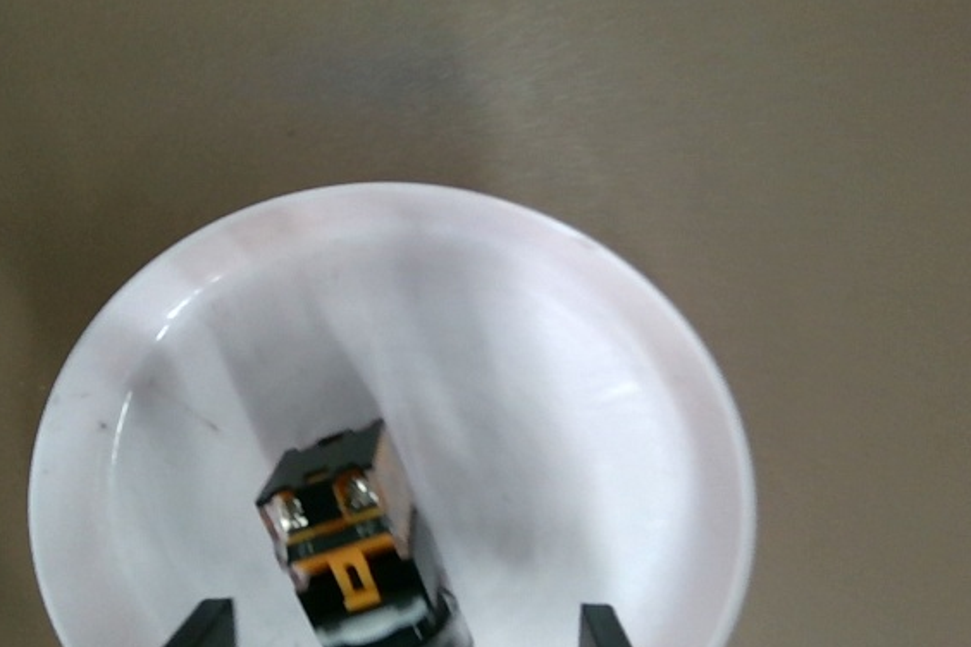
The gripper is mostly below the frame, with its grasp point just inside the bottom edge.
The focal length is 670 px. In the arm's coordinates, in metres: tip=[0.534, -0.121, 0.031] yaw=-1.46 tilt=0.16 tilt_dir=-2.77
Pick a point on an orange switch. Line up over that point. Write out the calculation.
Orange switch: pixel (353, 563)
Going straight down, the gripper lands at: (413, 627)
Error right in the picture ≈ -0.013 m
Error up in the picture ≈ 0.021 m
Picture right, in the arm's axes = (cos(yaw), sin(yaw)) = (cos(-1.46), sin(-1.46)) = (0.111, -0.994)
Picture up, in the arm's axes = (-sin(yaw), cos(yaw)) = (0.994, 0.111)
Move = error right * picture right + error up * picture up = -0.013 * (0.111, -0.994) + 0.021 * (0.994, 0.111) = (0.019, 0.015) m
Goal = tip + move = (0.534, -0.121) + (0.019, 0.015) = (0.553, -0.106) m
Distance to move = sqrt(0.019^2 + 0.015^2) = 0.024 m
Lined up already (within 0.02 m)? 0.024 >= 0.02, so no
